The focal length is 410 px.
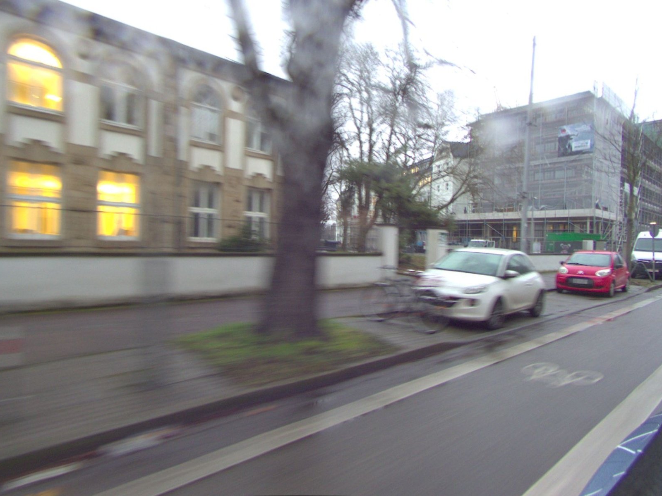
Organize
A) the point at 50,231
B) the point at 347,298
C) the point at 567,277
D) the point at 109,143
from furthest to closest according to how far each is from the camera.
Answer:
the point at 567,277 > the point at 109,143 > the point at 50,231 > the point at 347,298

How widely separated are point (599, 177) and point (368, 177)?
1798 inches

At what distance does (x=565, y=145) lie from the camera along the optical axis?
5612 centimetres

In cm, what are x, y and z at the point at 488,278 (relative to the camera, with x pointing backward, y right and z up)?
(-793, 292, -55)

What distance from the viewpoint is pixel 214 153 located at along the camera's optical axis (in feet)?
51.1

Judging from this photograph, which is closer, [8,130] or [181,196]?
[8,130]

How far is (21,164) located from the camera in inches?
460

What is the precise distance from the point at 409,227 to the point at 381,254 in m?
7.10

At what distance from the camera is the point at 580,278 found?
557 inches

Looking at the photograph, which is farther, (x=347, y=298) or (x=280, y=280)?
(x=347, y=298)

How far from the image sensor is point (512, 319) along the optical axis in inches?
346

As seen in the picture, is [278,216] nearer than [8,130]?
Yes

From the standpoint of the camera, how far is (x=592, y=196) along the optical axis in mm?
53846

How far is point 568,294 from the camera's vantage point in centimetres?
1389

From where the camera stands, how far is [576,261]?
15.0 m

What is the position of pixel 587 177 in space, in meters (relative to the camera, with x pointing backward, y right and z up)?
(-54.59, 32.35, 8.65)

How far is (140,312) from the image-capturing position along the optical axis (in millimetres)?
7410

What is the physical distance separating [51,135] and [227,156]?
5972 millimetres

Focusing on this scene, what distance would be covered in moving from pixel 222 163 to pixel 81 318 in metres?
10.2

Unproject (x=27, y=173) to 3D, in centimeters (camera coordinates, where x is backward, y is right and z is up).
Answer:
(-1210, -945, 224)

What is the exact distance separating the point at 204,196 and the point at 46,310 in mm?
12341

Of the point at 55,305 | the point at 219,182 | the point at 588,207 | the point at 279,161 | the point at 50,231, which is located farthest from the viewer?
the point at 588,207

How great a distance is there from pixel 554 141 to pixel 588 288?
1984 inches
